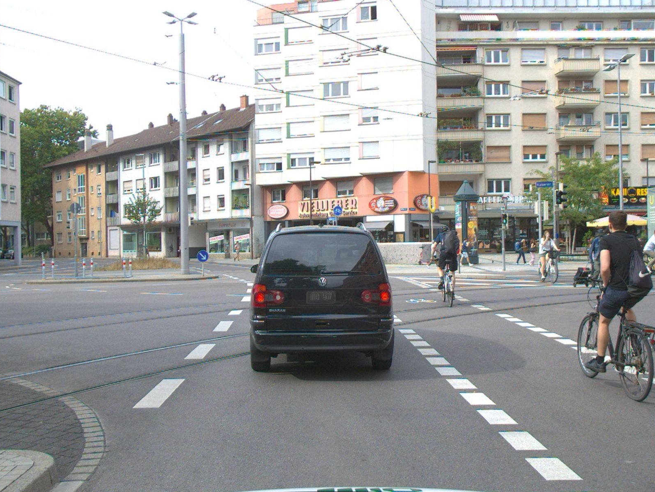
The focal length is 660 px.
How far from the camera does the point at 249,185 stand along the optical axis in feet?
219

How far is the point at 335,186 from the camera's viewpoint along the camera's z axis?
6034 centimetres

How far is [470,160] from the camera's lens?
5791 centimetres

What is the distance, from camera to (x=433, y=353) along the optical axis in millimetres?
9278

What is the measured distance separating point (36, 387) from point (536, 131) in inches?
2245

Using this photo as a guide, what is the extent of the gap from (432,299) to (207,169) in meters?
57.0

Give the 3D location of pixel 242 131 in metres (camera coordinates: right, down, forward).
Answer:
(-8.69, -11.07, 67.18)

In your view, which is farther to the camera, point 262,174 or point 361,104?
point 262,174

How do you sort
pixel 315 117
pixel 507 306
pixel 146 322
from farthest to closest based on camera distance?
pixel 315 117
pixel 507 306
pixel 146 322

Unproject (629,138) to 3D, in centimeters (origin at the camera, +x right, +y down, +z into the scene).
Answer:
(2721, -919, 5914)

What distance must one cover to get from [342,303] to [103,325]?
7862mm

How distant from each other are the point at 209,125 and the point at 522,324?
218ft

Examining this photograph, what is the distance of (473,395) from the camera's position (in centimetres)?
689

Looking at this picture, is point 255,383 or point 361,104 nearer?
point 255,383

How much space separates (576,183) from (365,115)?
60.3 ft

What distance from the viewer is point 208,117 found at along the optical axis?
79996 mm

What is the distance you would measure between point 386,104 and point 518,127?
12.7 meters

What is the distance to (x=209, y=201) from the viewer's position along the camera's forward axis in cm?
7154

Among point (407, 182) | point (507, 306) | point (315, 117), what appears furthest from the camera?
point (315, 117)

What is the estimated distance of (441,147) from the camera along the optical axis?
60185mm

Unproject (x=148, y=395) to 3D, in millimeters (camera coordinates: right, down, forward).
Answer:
(-1856, 1479, 6899)

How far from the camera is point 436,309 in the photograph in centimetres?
1504

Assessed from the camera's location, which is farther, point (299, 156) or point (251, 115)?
point (251, 115)
